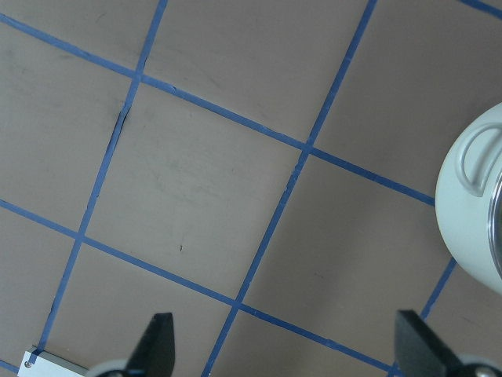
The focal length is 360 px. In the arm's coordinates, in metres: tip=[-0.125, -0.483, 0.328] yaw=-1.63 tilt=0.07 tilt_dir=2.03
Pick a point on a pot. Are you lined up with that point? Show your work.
Pot: at (469, 181)
Spot straight below the gripper: (276, 198)
Gap right in the picture ≈ 0.196 m
Gap up in the picture ≈ 0.036 m
Picture right, in the arm's axes = (cos(yaw), sin(yaw)) = (cos(-1.63), sin(-1.63)) = (-0.059, -0.998)
Picture up, in the arm's axes = (-sin(yaw), cos(yaw)) = (0.998, -0.059)
Move = gap right * picture right + gap up * picture up = 0.196 * (-0.059, -0.998) + 0.036 * (0.998, -0.059) = (0.024, -0.198) m
Goal = tip + move = (-0.125, -0.483) + (0.024, -0.198) = (-0.101, -0.681) m
Length of the move = sqrt(0.024^2 + (-0.198)^2) = 0.199 m
Lined up (within 0.02 m)? 0.199 >= 0.02, so no
